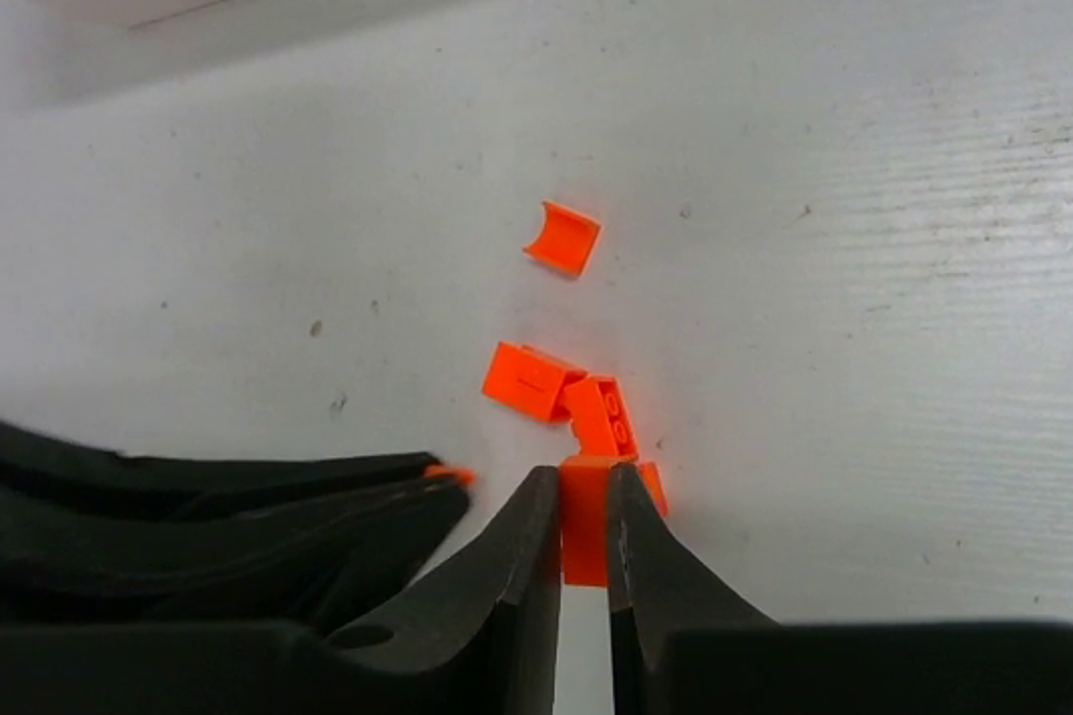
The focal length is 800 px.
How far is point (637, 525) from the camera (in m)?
0.109
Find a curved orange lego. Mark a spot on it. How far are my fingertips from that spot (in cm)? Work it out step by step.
Where the fingertips would meet: pixel (586, 482), depth ≈ 14.9 cm
Curved orange lego: pixel (563, 244), depth ≈ 22.7 cm
Forward = object depth − fingertip depth = 22.7 − 14.9 = 7.8 cm
Right of the fingertips ≈ -0.9 cm
Down from the fingertips ≈ -5.8 cm
Total distance = √(forward² + right² + down²) = √(7.8² + (-0.9)² + (-5.8)²) = 9.8 cm
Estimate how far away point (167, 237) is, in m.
0.287
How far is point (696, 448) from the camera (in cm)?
21.7
